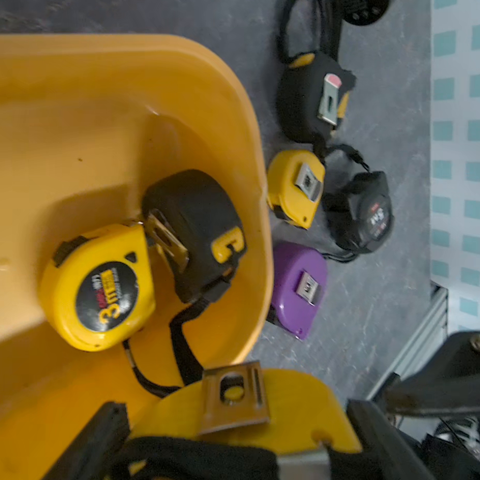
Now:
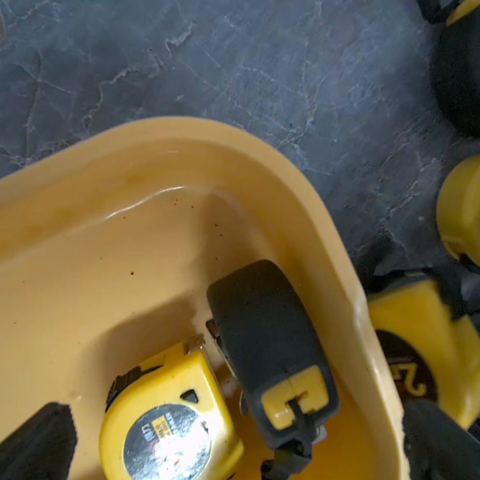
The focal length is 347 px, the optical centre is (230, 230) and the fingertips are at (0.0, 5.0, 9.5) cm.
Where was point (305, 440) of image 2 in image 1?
[231, 270]
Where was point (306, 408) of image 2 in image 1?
[236, 249]
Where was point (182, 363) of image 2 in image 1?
[128, 232]
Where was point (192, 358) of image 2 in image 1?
[136, 229]
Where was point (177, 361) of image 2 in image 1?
[123, 231]
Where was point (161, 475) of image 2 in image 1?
[100, 318]
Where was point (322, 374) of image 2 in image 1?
[241, 231]
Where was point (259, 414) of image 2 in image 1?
[207, 254]
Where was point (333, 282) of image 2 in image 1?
[253, 180]
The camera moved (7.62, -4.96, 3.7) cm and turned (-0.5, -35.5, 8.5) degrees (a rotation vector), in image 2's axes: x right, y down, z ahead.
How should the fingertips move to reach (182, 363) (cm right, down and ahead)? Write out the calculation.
In image 1: (128, 232)
Lens distortion: small
Corrected for the turn = (128, 232) rotated by (0.5, 35.5, -8.5) degrees = (351, 228)
Parallax in x = 351 - 182 = 169 px
Pixels from centre = 351 - 230 = 121 px
Depth = (focal length * move right - pixels from centre * move ahead) / parallax = (347 * 7.62 - 121 * 3.7) / 169 = (2644.14 - 447.7) / 169 = 2196.44 / 169 = 13.0 cm
Right of the camera: about -1.8 cm
Down from the camera: about 4.7 cm
From the fingertips = (right, down, depth) - fingertips = (-1.8, 4.7, 13.0) - (0.0, 5.0, 9.5) = (-1.8, -0.3, 3.5) cm
Would the fingertips close on that exact spot? no
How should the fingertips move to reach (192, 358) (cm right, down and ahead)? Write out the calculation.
In image 1: (136, 229)
Lens distortion: small
Corrected for the turn = (136, 229) rotated by (0.5, 35.5, -8.5) degrees = (358, 223)
Parallax in x = 358 - 192 = 166 px
Pixels from centre = 358 - 230 = 128 px
Depth = (focal length * move right - pixels from centre * move ahead) / parallax = (347 * 7.62 - 128 * 3.7) / 166 = (2644.14 - 473.6) / 166 = 2170.54 / 166 = 13.1 cm
Right of the camera: about -1.4 cm
Down from the camera: about 4.5 cm
From the fingertips = (right, down, depth) - fingertips = (-1.4, 4.5, 13.1) - (0.0, 5.0, 9.5) = (-1.4, -0.5, 3.6) cm
Would the fingertips close on that exact spot? no
